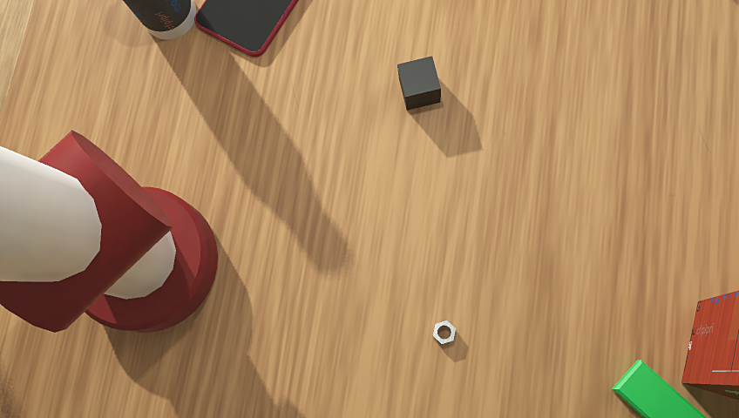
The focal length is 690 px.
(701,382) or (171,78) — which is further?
(171,78)

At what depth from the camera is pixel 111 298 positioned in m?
0.533

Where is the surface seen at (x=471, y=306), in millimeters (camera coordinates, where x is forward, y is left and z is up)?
(541, -80, -77)

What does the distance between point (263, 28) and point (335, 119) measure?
106 mm

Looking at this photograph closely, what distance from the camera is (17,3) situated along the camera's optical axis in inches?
55.95

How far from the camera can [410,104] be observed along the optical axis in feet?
1.882

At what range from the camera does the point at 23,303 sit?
403 millimetres

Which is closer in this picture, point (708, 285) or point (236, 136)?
point (708, 285)

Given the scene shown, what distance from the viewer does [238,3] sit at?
2.011 feet

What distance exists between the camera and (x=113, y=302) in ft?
1.746

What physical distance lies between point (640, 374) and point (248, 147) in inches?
14.14

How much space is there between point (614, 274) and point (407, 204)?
172 mm

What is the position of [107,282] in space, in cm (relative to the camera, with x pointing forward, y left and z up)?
(43.4, 16.5, -4.6)

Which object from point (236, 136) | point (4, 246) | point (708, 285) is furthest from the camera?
point (236, 136)

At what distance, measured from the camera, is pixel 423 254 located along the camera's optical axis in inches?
21.81

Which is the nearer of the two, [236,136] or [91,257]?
[91,257]

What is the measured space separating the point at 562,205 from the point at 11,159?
39.8 centimetres

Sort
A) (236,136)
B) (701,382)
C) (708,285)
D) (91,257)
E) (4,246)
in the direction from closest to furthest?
1. (4,246)
2. (91,257)
3. (701,382)
4. (708,285)
5. (236,136)

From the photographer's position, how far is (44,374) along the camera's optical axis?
55.9 centimetres

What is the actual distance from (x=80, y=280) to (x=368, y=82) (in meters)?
0.292

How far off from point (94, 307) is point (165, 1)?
255 millimetres

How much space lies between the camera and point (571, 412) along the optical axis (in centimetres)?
51.6

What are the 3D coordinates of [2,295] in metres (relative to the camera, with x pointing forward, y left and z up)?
(0.398, 0.213, -0.050)
